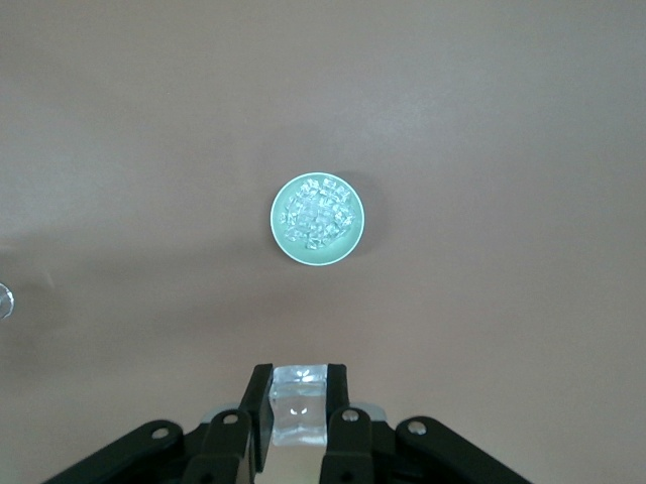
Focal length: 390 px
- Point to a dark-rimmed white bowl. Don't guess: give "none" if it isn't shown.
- none
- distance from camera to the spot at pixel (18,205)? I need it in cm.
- 62.2 cm or so.
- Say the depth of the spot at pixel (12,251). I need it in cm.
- The spot at pixel (12,251) sits about 63.8 cm away.
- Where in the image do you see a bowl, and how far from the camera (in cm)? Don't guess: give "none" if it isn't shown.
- (278,217), 58.2 cm
